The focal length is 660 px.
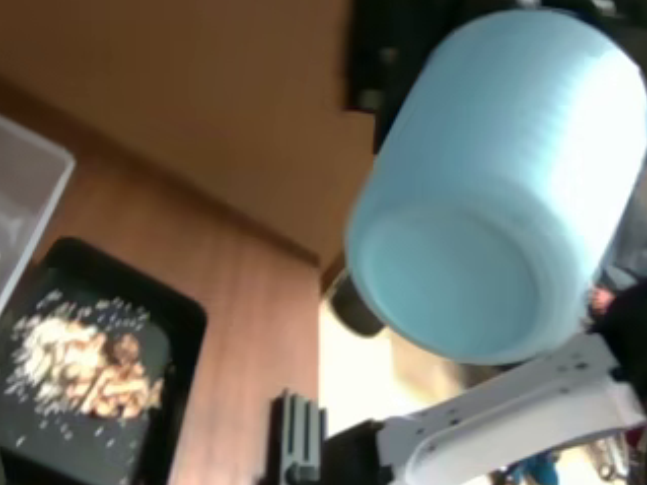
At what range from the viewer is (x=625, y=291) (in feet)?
1.610

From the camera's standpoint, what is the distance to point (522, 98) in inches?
6.56

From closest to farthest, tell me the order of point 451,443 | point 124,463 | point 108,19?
point 451,443, point 124,463, point 108,19

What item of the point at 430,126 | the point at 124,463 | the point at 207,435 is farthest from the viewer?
the point at 207,435

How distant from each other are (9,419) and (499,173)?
537 millimetres

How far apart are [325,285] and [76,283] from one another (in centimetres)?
41.7

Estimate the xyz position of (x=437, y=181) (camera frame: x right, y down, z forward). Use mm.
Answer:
(27, -15, 157)

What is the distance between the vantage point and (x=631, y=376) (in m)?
0.463

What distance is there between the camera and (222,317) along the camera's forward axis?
0.829 metres

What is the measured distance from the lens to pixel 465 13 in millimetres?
225

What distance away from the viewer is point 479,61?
0.595 ft

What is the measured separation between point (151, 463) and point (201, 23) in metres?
0.573

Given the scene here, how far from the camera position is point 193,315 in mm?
759

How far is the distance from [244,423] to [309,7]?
536mm

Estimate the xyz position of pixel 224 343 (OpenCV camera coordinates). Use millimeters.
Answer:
(-119, 120, 796)

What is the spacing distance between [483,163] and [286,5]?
78.1 cm

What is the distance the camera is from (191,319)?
29.93 inches

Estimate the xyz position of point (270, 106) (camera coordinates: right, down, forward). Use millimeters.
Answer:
(-76, -197, 948)

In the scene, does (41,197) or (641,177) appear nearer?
(641,177)

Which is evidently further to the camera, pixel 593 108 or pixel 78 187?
pixel 78 187

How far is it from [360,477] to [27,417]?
289 millimetres

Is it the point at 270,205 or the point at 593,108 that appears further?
the point at 270,205

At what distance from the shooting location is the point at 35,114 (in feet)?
3.009
